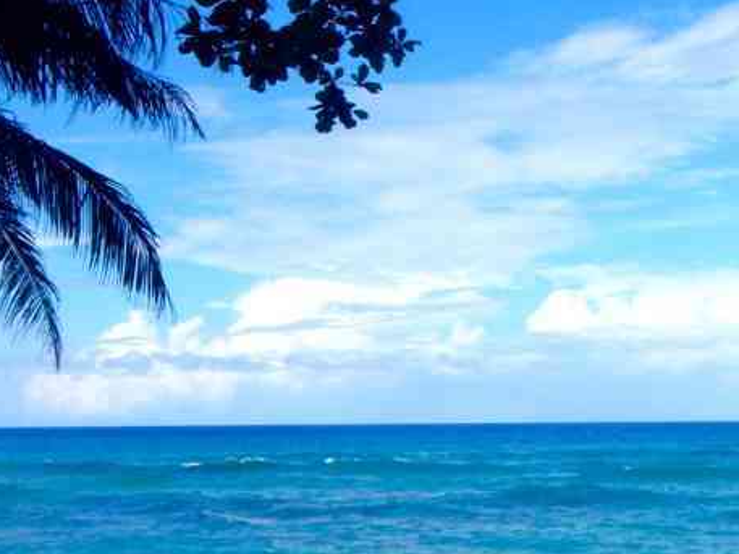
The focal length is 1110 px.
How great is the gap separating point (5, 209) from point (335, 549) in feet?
60.0

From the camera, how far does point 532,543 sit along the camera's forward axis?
2774cm

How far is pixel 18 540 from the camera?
30.3 metres

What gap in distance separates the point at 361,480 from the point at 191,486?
7.53m

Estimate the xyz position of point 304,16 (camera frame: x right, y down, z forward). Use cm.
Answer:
(-33, -138, 616)

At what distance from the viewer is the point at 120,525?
1316 inches

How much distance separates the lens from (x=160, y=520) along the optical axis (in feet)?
114

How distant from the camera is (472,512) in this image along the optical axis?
35873 mm

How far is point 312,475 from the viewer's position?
53033mm

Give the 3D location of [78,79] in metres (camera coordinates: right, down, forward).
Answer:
(-2.32, -1.57, 9.52)

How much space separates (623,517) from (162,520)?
14298mm

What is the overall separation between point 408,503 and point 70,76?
31525 mm

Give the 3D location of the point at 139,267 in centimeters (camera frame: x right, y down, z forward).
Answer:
(-200, -6, 1016)

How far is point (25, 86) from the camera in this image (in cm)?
942

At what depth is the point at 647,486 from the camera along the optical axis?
43948 millimetres

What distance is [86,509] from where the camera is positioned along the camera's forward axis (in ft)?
126

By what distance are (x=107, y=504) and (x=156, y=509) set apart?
2.76m
